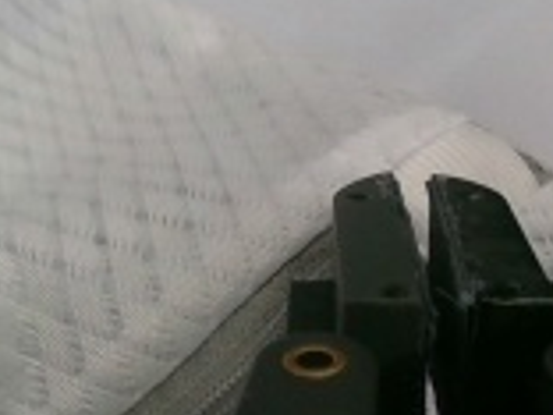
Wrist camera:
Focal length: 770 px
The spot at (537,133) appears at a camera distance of 10 in.
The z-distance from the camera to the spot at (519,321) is 3 in.
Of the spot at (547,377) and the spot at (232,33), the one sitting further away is the spot at (232,33).
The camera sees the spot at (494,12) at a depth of 11 in.
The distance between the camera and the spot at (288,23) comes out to 9 in.
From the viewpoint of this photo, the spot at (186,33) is 8 in away.
